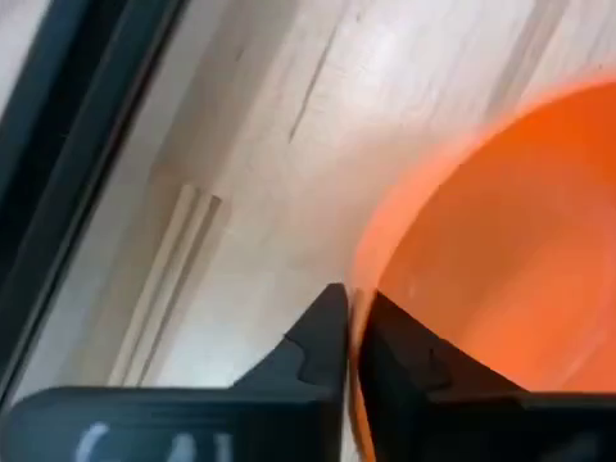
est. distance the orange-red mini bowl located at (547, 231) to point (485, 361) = 48 millimeters
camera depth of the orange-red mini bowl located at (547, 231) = 134 millimeters
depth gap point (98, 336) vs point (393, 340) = 41 millimeters
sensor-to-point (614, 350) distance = 136 millimeters
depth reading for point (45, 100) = 93 millimeters
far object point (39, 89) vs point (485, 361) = point (485, 361)
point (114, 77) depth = 100 millimeters
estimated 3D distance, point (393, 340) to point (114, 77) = 87 millimeters
